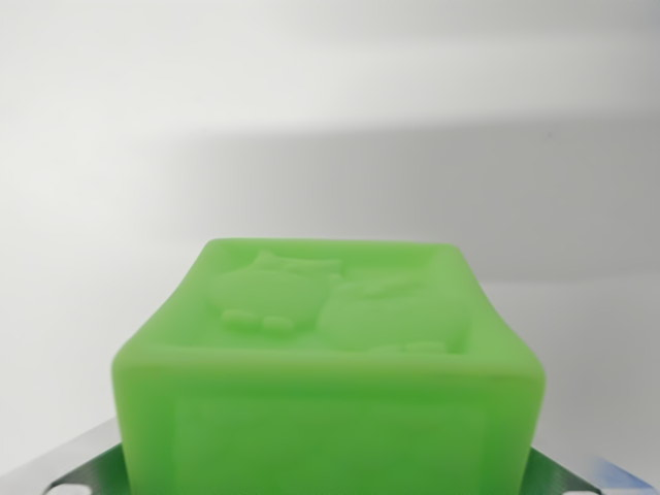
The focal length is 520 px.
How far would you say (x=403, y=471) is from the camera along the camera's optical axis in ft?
0.257

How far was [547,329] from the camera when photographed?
22.0 cm

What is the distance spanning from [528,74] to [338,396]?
161mm

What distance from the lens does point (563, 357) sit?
0.223m

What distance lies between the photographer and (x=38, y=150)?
0.201 m

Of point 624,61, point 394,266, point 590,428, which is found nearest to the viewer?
point 394,266

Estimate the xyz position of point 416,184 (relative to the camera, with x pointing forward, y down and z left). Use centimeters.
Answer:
(20.3, -2.5, -3.0)

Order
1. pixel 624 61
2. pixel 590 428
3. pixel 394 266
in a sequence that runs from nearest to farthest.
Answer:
pixel 394 266 < pixel 624 61 < pixel 590 428

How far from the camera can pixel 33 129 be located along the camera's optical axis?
199 mm

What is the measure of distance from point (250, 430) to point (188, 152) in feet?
0.486

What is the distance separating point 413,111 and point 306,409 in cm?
14.6

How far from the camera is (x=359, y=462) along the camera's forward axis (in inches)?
3.05

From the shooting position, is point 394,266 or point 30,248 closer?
point 394,266

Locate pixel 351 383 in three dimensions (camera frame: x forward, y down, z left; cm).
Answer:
(7.2, 1.9, -0.2)

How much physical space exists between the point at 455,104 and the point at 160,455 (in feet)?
0.526

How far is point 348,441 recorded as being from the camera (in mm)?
76

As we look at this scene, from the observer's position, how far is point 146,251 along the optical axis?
0.212m

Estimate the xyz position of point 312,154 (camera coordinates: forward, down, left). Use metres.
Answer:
(0.201, -0.037, 0.010)

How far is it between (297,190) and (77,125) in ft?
0.282

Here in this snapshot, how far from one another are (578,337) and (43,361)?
0.748 ft

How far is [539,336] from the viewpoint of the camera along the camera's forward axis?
8.69 inches

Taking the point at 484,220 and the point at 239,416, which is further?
the point at 484,220

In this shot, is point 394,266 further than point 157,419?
Yes
